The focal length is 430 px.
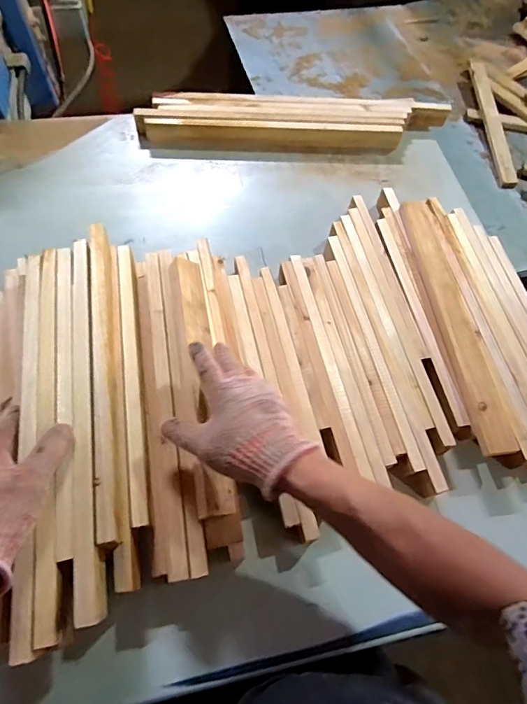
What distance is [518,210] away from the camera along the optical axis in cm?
109.1

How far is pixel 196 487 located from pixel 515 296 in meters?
0.53

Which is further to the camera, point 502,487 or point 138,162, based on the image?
point 138,162

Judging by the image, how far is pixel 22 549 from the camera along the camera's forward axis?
1.254 ft

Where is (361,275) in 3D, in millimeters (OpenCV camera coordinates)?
(146, -114, 636)

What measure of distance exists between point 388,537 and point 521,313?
0.43 metres

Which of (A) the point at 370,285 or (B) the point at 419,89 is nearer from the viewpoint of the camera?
(A) the point at 370,285

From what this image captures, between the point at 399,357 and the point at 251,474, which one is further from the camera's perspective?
the point at 399,357

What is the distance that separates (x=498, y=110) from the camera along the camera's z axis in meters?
1.24

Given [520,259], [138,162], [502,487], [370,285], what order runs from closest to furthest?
1. [502,487]
2. [370,285]
3. [138,162]
4. [520,259]

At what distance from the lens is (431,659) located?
0.66 meters

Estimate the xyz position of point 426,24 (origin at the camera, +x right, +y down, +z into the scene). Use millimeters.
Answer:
(559, -1121, 1467)

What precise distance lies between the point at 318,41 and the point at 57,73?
869 millimetres

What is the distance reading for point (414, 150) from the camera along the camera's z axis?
806mm

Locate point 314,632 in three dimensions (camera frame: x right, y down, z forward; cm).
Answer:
(5.6, 30.8, 47.0)

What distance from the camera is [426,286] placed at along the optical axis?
0.63 meters

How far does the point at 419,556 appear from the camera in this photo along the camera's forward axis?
362 millimetres

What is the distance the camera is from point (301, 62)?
4.452 feet

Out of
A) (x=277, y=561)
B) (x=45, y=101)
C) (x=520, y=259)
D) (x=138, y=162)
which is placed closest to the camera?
(x=277, y=561)

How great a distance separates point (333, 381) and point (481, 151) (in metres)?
1.01

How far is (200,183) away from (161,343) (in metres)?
0.37

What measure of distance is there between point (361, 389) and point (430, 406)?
0.09 m

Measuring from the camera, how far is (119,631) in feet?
1.50
